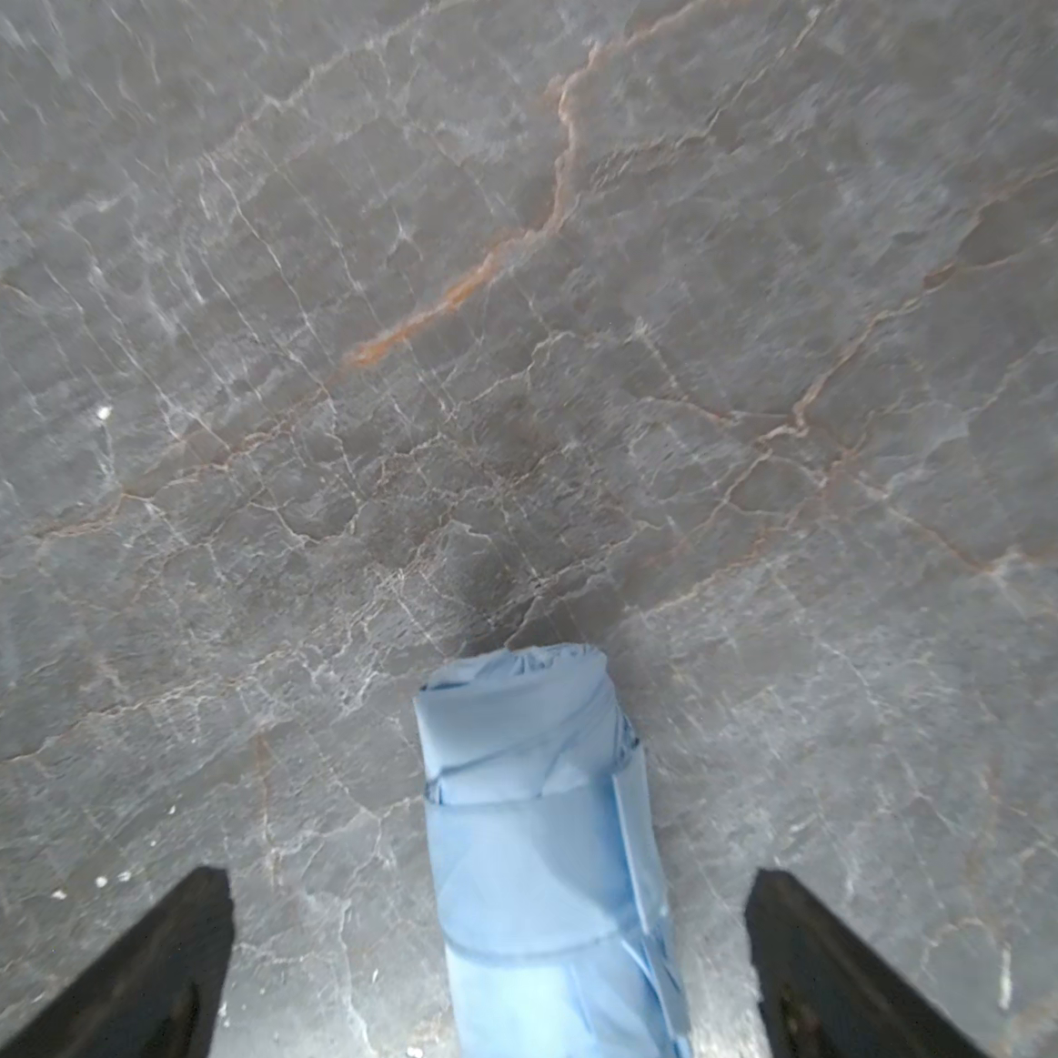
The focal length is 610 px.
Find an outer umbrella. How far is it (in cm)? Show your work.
Location: (569, 1010)
Edges: (436, 895), (658, 861)
Size in pixels = √((658 - 436)² + (895 - 861)²) = 225 px
Actual size ≈ 4.7 cm
Depth = focal length × actual size / size in pixels = 610 × 4.7 / 225 = 12.7 cm
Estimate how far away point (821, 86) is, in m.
0.19
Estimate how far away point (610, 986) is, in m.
0.12
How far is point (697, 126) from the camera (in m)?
0.19
